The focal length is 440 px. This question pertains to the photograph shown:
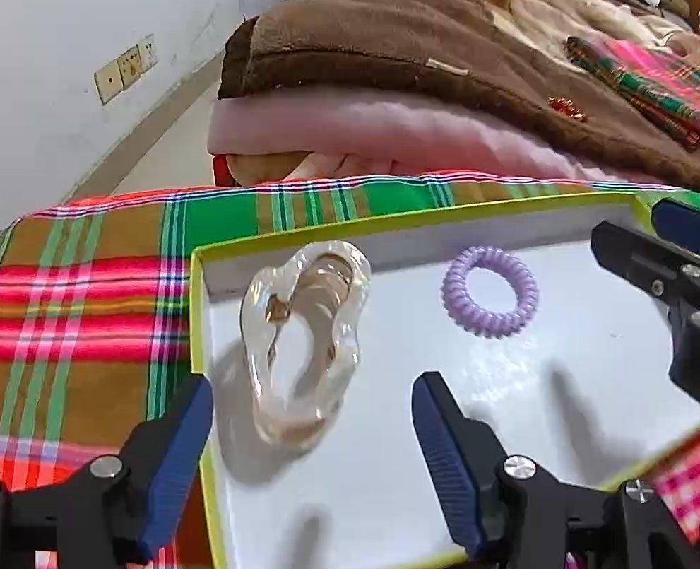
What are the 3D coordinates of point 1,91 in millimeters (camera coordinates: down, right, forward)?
(-361, -645, 557)

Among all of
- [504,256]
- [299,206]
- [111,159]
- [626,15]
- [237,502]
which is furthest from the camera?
[626,15]

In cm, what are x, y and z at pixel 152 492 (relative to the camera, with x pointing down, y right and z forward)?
(4.0, -3.6, 6.9)

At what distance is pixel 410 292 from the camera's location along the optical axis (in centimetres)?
22.4

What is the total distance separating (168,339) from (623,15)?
158.9 cm

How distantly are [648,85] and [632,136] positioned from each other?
208 mm

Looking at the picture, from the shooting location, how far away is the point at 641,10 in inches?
43.59

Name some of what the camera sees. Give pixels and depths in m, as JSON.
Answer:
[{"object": "bright plaid cloth", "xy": [70, 292], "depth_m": 0.207}]

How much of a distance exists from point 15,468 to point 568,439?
0.846 feet

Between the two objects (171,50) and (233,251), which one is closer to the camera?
(233,251)

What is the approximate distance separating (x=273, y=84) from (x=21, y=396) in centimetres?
33.3

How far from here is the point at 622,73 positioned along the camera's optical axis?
1.716 ft

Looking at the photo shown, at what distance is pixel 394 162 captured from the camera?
39.3 centimetres

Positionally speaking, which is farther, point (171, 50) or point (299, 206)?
point (171, 50)

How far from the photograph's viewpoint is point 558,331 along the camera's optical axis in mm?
214

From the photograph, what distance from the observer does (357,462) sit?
170 millimetres

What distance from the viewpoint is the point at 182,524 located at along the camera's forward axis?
147 millimetres

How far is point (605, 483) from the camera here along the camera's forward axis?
0.160 meters
